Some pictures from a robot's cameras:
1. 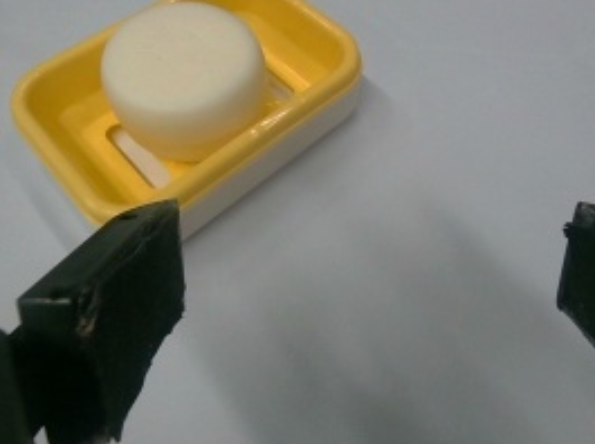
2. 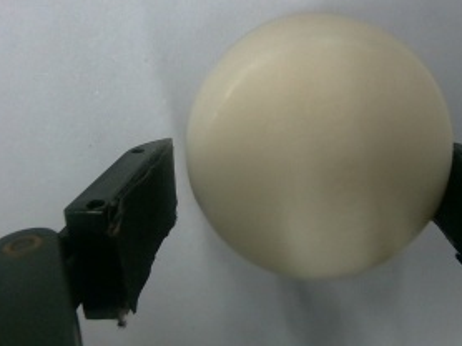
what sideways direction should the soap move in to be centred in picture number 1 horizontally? right
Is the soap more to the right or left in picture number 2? right
